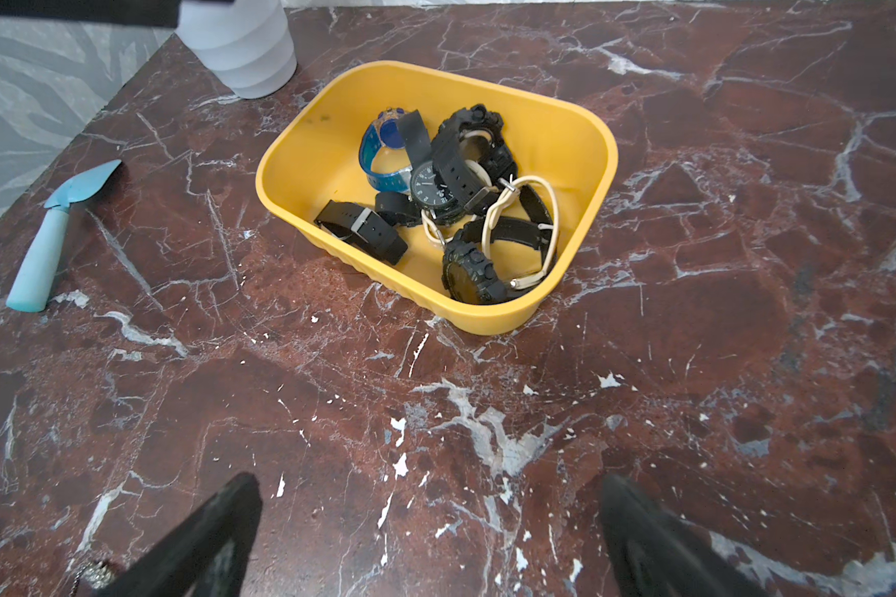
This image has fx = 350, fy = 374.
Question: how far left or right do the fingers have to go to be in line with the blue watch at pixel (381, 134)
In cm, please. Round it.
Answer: left 4 cm

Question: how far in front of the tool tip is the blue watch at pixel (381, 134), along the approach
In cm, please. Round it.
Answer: 29 cm

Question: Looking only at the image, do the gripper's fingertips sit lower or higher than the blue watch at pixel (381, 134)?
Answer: lower

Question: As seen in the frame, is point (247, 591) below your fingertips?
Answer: yes

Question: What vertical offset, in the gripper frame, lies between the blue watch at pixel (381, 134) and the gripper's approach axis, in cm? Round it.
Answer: up 7 cm

